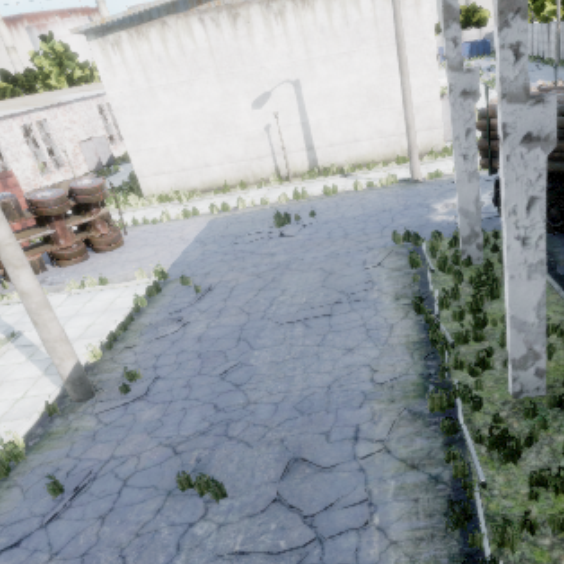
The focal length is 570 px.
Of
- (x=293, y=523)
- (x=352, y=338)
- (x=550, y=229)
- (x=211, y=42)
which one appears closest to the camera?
(x=293, y=523)

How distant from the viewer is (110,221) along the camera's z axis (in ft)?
88.2

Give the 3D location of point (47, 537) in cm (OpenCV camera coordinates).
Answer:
(-371, 414, 937)

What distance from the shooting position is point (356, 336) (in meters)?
13.5

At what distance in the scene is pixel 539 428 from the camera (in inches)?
339

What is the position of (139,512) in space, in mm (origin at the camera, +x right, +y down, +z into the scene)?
(-2307, 3790, 9365)

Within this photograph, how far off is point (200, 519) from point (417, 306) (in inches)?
292

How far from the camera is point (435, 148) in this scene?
102ft

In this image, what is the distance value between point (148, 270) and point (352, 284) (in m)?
8.79

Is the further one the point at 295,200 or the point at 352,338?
the point at 295,200

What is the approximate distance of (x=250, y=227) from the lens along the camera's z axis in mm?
24997

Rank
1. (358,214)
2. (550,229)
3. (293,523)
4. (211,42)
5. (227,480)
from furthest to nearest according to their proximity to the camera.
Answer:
(211,42)
(358,214)
(550,229)
(227,480)
(293,523)

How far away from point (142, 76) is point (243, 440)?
25.8 metres

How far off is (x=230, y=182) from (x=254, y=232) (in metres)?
10.2

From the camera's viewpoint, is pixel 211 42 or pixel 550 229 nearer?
pixel 550 229

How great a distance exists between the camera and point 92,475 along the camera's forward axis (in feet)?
35.2

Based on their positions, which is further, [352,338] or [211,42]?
[211,42]

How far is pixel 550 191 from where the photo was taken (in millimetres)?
17262

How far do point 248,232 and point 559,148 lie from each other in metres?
12.5

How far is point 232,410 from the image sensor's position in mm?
11694

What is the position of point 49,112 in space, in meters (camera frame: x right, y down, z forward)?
(-15.60, -11.10, 46.86)

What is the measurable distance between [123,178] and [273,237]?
2469 cm

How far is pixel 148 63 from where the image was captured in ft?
105
